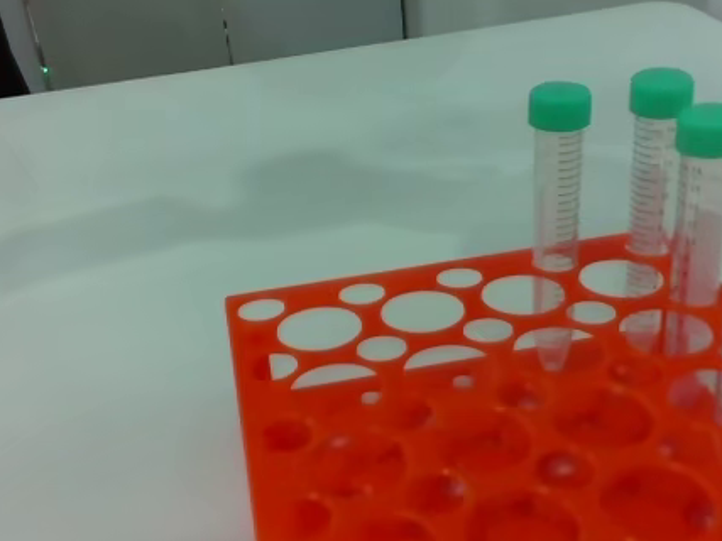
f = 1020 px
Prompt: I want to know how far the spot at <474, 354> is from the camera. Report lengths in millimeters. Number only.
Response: 362

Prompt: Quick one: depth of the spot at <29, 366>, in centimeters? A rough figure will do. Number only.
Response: 45

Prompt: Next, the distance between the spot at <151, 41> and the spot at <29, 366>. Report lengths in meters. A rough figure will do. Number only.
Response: 1.52

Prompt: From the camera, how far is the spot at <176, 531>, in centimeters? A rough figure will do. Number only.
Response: 36

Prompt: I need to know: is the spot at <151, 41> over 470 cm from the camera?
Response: no

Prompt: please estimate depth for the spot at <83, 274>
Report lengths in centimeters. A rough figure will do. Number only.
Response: 52

